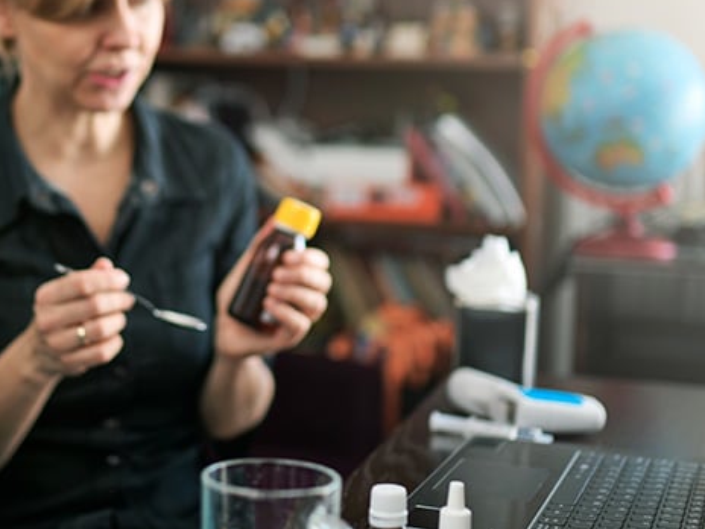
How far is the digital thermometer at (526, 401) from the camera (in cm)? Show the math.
Edges: (445, 387), (606, 424)
True size ~ 17.0 cm
Size in pixels = sqrt((606 - 445)**2 + (424 - 387)**2) = 165 px
Focal length ~ 1330 px
Distance = focal length * true size / size in pixels = 1330 * 17.0 / 165 = 137.0 cm
